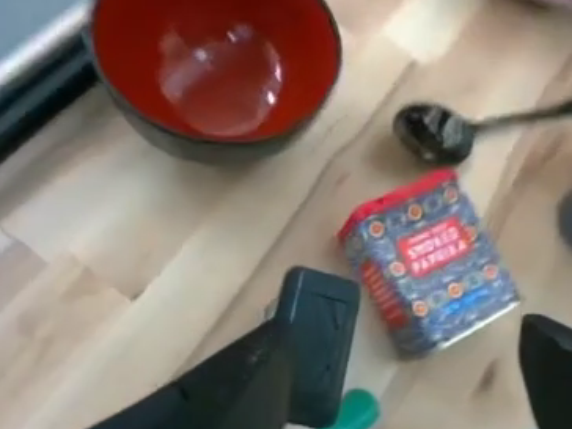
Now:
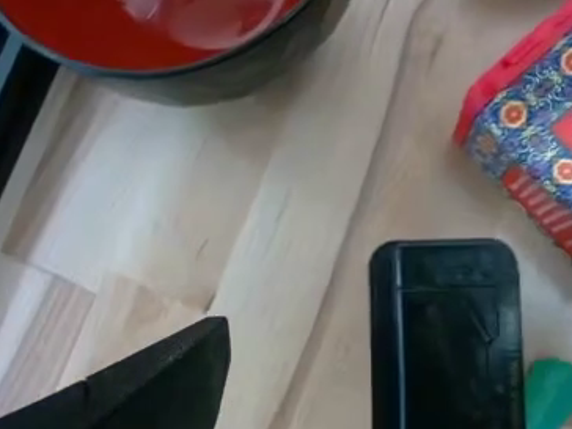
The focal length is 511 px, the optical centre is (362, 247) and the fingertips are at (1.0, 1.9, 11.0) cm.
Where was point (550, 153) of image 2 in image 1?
[391, 256]
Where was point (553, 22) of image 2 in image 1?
[410, 188]
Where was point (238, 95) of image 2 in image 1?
[206, 162]
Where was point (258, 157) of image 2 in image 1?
[204, 208]
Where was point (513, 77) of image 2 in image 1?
[381, 209]
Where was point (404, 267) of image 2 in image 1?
[304, 281]
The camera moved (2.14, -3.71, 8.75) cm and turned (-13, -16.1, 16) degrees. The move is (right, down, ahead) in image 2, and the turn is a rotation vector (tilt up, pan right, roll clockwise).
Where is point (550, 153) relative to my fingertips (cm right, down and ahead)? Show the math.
In image 1: (391, 256)
Lens distortion: small
Corrected for the turn = (391, 256) rotated by (13, 16.1, -16) degrees = (527, 106)
Disparity in y = 106 − 153 = -47 px
Pixels from centre = 106 − 247 = -141 px
Depth = (focal length × move down − pixels from centre × move ahead) / disparity = (511 × (-3.71) − (-141) × 8.75) / (-47) = (-1895.81 − (-1233.75)) / (-47) = -662.06 / (-47) = 14.1 cm
Right of the camera = (x − centre x) × depth / focal length = (550 − 362) × 14.1 / 511 = 5.2 cm
Down from the camera = (y − centre y) × depth / focal length = (153 − 247) × 14.1 / 511 = -2.6 cm
From the fingertips = (right, down, depth) − fingertips = (5.2, -2.6, 14.1) − (1.0, 1.9, 11.0) = (4.2, -4.5, 3.1) cm
Would closing now pinch that exact spot? no
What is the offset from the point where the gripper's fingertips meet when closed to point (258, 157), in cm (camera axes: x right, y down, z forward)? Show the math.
In image 1: (204, 208)
Lens distortion: small
Corrected for the turn = (204, 208) rotated by (13, 16.1, -16) degrees = (328, 118)
Disparity in x = 328 − 258 = 70 px
Pixels from centre = 328 − 362 = -34 px
Depth = (focal length × move right − pixels from centre × move ahead) / disparity = (511 × 2.14 − (-34) × 8.75) / 70 = (1093.54 − (-297.5)) / 70 = 1391.04 / 70 = 19.9 cm
Right of the camera = (x − centre x) × depth / focal length = (258 − 362) × 19.9 / 511 = -4.1 cm
Down from the camera = (y − centre y) × depth / focal length = (157 − 247) × 19.9 / 511 = -3.5 cm
From the fingertips = (right, down, depth) − fingertips = (-4.1, -3.5, 19.9) − (1.0, 1.9, 11.0) = (-5.1, -5.4, 8.9) cm
Would closing now pinch that exact spot? no
